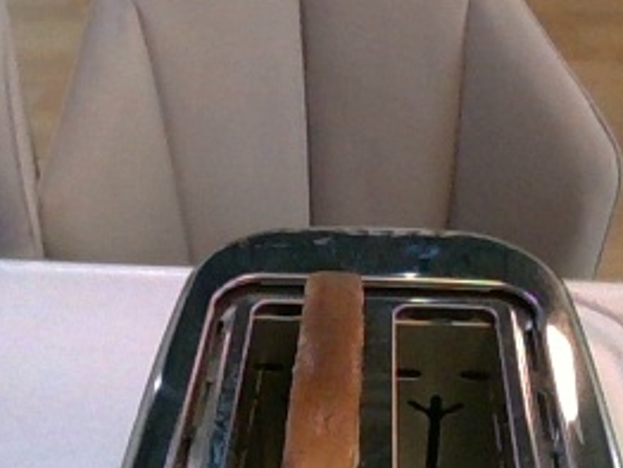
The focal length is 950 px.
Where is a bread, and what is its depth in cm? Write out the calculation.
Location: (319, 459)
Endpoints: (283, 458), (352, 467)
Apparent size = √((352 − 283)² + (467 − 458)²) = 70 px
True size ≈ 1.8 cm
Depth = focal length × true size / apparent size = 950 × 1.8 / 70 = 24.4 cm
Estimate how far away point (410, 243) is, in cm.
38.7
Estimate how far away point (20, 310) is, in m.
0.676
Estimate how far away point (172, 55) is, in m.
0.827
